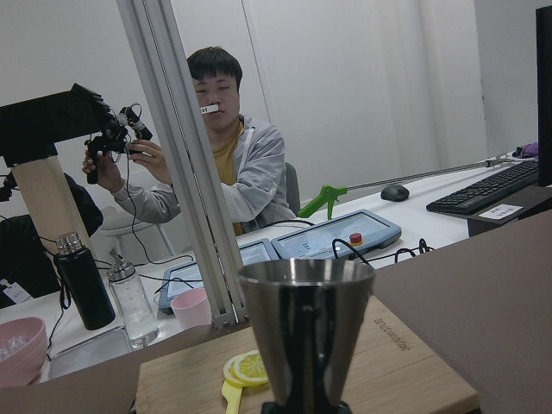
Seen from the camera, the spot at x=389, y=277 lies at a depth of 24.9 inches.
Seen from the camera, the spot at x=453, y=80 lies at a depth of 86.7 inches.
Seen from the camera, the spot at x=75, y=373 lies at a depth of 22.8 inches.
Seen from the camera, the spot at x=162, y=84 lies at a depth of 19.9 inches.
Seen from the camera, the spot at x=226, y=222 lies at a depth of 22.1 inches.
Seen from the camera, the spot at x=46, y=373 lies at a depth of 30.8 inches.
